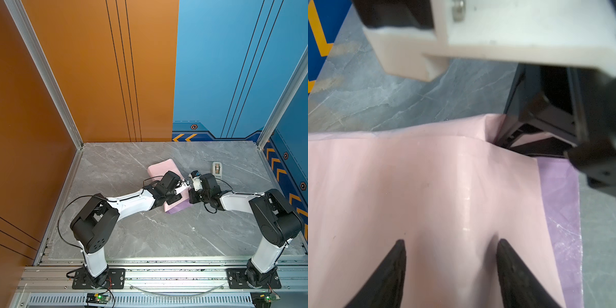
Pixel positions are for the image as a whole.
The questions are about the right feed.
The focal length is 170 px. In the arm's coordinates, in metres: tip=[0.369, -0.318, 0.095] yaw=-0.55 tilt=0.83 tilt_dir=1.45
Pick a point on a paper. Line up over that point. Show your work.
Paper: at (385, 191)
Going straight down, the gripper lands at: (450, 251)
Gap right in the image ≈ -0.054 m
Gap up in the image ≈ 0.031 m
Image right, in the arm's axes = (cos(yaw), sin(yaw)) = (cos(-0.55), sin(-0.55)) = (0.853, -0.523)
Image up, in the arm's axes = (-sin(yaw), cos(yaw)) = (0.523, 0.853)
Move = gap right × image right + gap up × image up = -0.054 × (0.853, -0.523) + 0.031 × (0.523, 0.853) = (-0.030, 0.055) m
Goal = tip + move = (0.369, -0.318) + (-0.030, 0.055) = (0.339, -0.263) m
Length of the move = √((-0.030)² + 0.055²) = 0.063 m
Lined up already (within 0.02 m)? 0.063 ≥ 0.02, so no
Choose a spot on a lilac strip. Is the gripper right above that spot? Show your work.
Lilac strip: at (561, 213)
Going straight down, the gripper lands at: (450, 251)
Gap right in the image ≈ 0.064 m
Gap up in the image ≈ 0.015 m
Image right, in the arm's axes = (cos(yaw), sin(yaw)) = (cos(-0.55), sin(-0.55)) = (0.853, -0.523)
Image up, in the arm's axes = (-sin(yaw), cos(yaw)) = (0.523, 0.853)
Move = gap right × image right + gap up × image up = 0.064 × (0.853, -0.523) + 0.015 × (0.523, 0.853) = (0.062, -0.021) m
Goal = tip + move = (0.369, -0.318) + (0.062, -0.021) = (0.431, -0.339) m
Length of the move = √(0.062² + (-0.021)²) = 0.065 m
Lined up (within 0.02 m)? 0.065 ≥ 0.02, so no
